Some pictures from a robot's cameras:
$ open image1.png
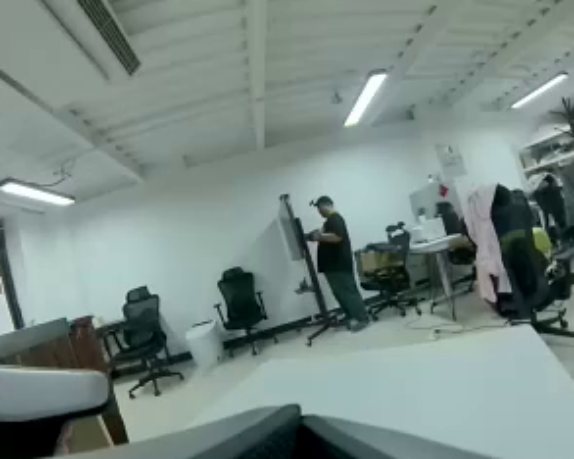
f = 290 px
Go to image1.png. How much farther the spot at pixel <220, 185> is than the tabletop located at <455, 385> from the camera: 3.7 meters.
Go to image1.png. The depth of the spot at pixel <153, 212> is 4.1 meters.
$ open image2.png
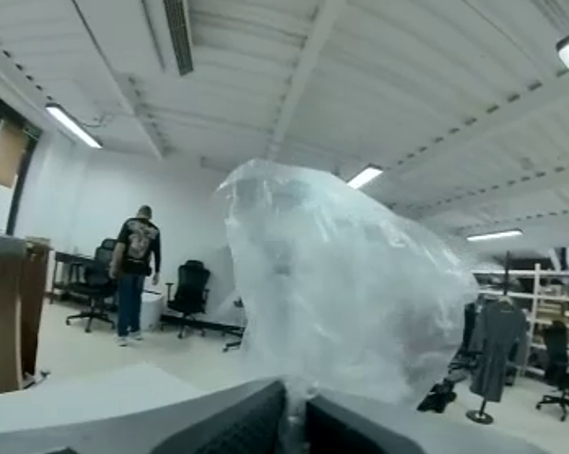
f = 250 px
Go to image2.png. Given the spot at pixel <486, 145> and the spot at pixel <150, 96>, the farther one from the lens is the spot at pixel <150, 96>.
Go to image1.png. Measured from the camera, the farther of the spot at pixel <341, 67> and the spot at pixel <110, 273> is the spot at pixel <110, 273>.
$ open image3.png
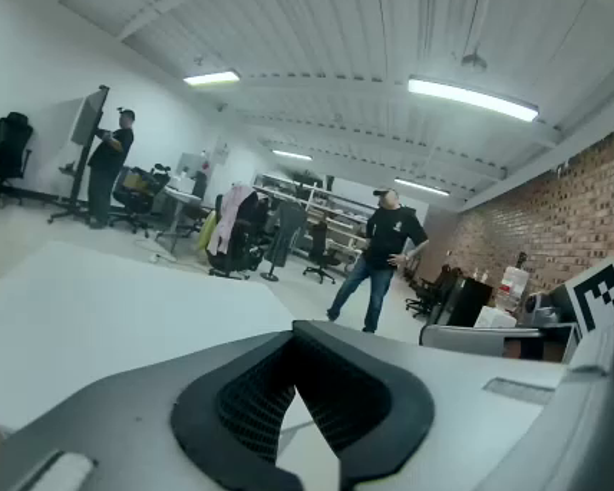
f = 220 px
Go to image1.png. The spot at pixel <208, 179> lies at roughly 4.2 meters from the camera.
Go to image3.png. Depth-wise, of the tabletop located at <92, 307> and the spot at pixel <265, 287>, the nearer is the tabletop located at <92, 307>.
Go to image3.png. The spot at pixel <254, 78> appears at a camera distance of 2.6 meters.
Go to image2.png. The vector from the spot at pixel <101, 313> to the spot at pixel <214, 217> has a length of 2.3 meters.
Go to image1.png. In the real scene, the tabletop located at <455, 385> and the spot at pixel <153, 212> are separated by 4.3 meters, point to point.
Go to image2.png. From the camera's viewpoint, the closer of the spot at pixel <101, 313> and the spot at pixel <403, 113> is the spot at pixel <403, 113>.
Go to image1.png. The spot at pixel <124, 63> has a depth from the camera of 1.7 meters.
